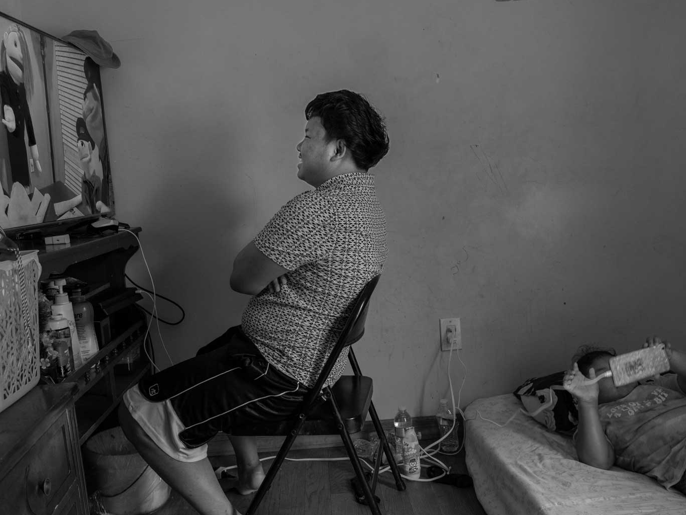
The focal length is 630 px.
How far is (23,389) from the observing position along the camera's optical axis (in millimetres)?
1216

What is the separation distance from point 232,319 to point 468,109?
1216 millimetres

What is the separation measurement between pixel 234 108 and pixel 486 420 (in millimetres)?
1469

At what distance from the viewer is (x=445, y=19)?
7.81 feet

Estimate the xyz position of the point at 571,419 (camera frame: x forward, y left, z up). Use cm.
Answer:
(206, -75, -53)

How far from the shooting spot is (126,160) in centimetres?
235

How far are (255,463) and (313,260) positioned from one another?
2.99 ft

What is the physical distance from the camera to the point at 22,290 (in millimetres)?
1270

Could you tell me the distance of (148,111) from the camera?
7.65 feet

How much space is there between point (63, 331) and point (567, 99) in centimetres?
196

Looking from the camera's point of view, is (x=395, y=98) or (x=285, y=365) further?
(x=395, y=98)

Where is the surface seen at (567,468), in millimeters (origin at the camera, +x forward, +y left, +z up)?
(1828, -652, -615)

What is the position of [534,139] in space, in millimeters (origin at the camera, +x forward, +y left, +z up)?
(2458, -742, 457)

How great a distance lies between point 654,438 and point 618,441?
0.12 metres

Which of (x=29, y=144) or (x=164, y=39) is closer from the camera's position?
(x=29, y=144)

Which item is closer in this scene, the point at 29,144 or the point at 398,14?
the point at 29,144

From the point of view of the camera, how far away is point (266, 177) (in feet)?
7.80

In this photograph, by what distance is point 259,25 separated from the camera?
91.3 inches

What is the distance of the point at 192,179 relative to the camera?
2.37 m

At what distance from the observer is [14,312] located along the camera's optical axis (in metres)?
1.22

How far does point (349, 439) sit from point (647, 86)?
1800 millimetres
